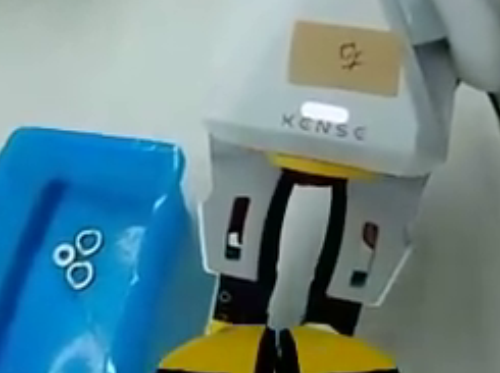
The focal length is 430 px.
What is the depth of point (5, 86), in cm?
35.6
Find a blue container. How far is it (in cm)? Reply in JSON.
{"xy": [45, 353], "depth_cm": 19.7}
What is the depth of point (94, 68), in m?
0.371
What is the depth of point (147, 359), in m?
0.201
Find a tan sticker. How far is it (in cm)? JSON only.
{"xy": [335, 58], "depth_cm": 9.9}
